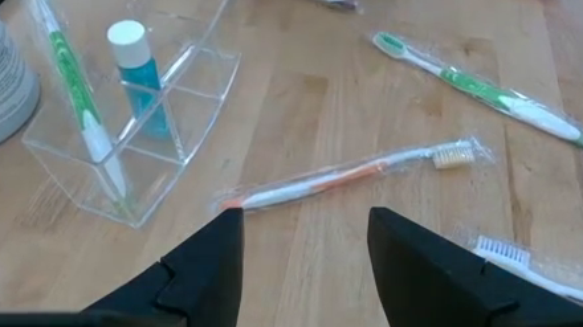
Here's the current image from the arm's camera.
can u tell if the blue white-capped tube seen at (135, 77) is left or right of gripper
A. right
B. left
B.
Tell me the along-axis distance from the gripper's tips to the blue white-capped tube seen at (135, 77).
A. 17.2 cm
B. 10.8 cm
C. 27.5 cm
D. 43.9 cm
A.
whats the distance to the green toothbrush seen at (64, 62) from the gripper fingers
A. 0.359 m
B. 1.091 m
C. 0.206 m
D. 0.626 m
C.
